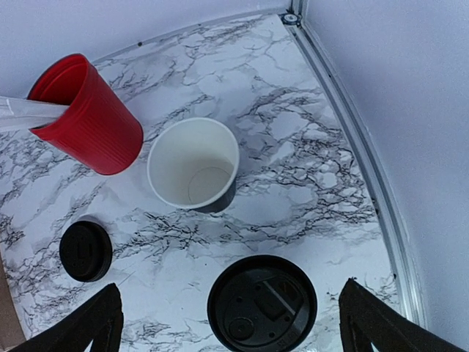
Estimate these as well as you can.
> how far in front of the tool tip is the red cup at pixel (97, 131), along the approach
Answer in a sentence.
The gripper's remaining advance to be level with the red cup at pixel (97, 131) is 20.0 centimeters.
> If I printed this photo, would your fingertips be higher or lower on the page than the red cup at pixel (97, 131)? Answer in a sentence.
In the photo, the fingertips appear lower than the red cup at pixel (97, 131).
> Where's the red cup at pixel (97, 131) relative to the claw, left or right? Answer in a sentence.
To reach the red cup at pixel (97, 131), the hand has to go left.
